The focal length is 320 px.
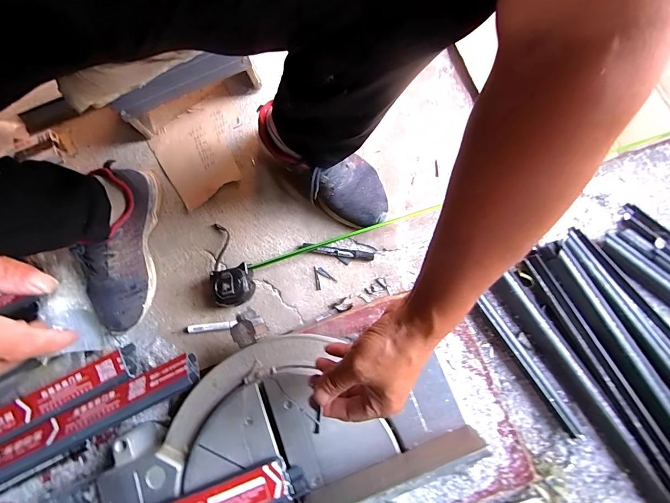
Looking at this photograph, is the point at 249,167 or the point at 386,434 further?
the point at 249,167

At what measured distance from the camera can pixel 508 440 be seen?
1.549 ft

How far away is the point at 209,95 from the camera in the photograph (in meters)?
0.65

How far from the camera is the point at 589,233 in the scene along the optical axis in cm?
54.7

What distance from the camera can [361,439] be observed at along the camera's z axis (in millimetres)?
417

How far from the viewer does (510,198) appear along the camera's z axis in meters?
0.22

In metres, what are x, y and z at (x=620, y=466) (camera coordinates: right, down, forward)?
(0.423, 0.319, 0.473)

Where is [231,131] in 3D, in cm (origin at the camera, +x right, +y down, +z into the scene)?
(-20.4, -23.6, 63.0)

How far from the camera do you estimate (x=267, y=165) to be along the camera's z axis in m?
0.61

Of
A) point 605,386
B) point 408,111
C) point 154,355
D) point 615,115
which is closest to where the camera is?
point 615,115

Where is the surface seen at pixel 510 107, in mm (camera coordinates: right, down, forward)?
(109, -89, 198)

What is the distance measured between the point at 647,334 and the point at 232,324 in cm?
65.7

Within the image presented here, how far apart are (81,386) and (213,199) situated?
358 mm

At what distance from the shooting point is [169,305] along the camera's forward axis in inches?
22.49

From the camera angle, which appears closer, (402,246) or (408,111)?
(402,246)

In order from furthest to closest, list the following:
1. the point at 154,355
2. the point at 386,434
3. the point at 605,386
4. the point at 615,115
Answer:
the point at 154,355 > the point at 605,386 > the point at 386,434 > the point at 615,115

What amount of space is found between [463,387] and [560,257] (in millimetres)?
261

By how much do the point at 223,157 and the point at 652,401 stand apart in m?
0.80

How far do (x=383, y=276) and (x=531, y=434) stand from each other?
13.03 inches

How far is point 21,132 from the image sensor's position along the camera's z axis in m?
0.63

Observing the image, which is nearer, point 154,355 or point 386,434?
point 386,434

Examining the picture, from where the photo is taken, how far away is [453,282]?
253 mm

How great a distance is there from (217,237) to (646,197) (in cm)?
76.3
